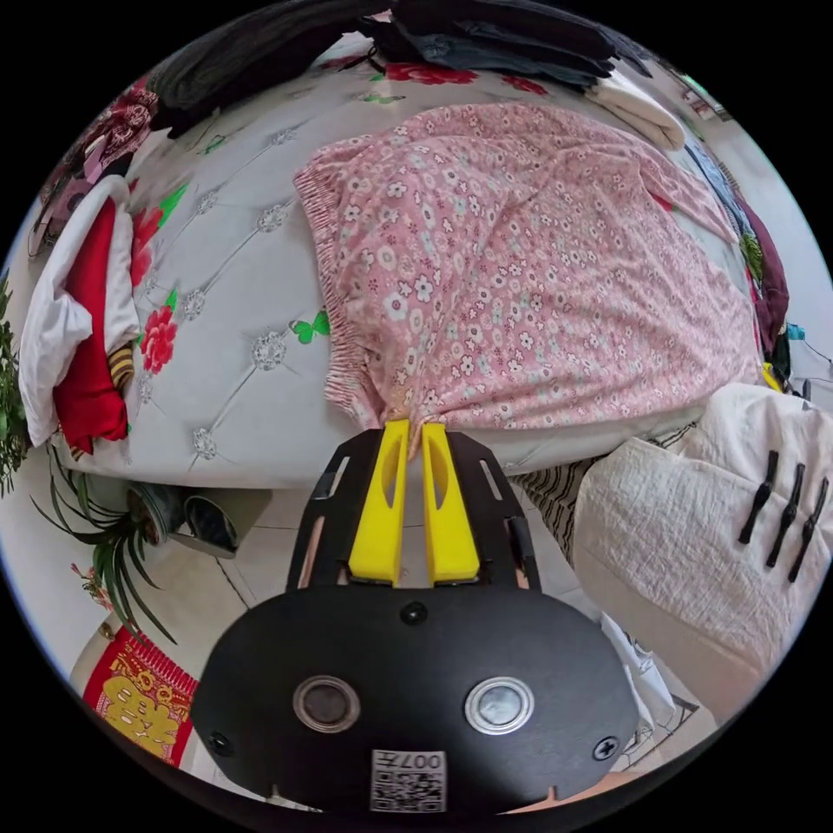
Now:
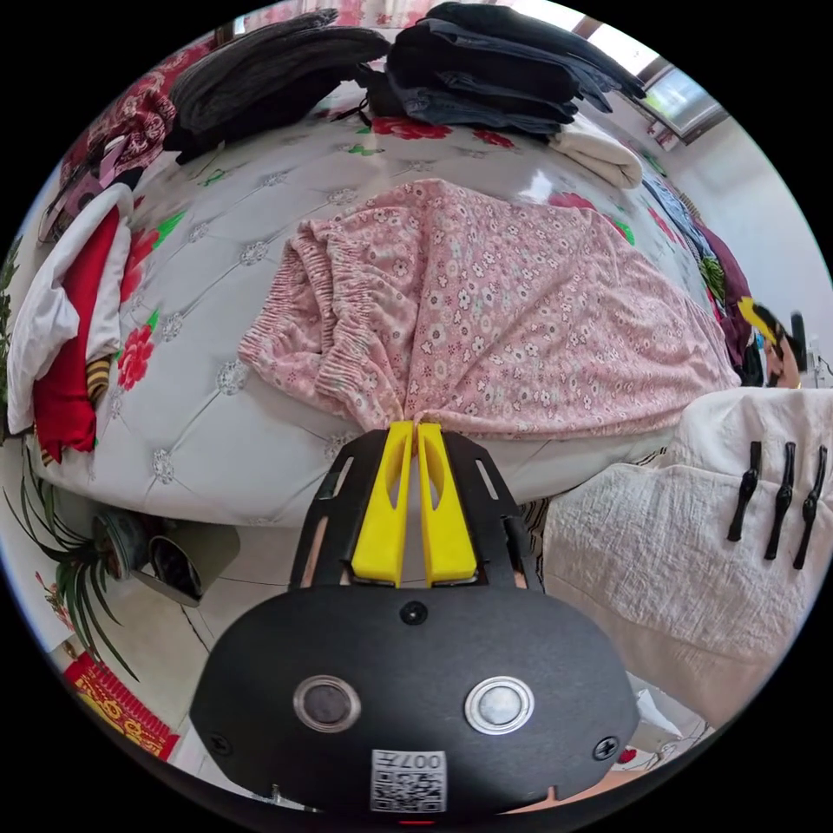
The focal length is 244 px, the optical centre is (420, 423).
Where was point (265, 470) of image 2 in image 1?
[309, 441]
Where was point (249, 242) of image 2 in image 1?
[265, 206]
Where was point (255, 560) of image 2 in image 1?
[287, 507]
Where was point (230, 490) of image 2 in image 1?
[275, 461]
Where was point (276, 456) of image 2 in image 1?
[320, 428]
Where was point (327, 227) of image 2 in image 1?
moved
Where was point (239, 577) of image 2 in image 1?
[272, 524]
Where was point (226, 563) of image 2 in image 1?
[260, 513]
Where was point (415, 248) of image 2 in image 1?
moved
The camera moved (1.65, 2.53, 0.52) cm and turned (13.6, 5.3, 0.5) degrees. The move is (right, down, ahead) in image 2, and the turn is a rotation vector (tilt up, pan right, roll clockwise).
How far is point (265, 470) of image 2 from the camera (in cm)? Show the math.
Same point in image 1: (309, 441)
Lens distortion: too large to triangulate
Depth by eye ≈ 19.6 cm
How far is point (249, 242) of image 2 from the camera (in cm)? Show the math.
Same point in image 1: (265, 206)
Lens distortion: too large to triangulate
Depth by eye ≈ 20.8 cm
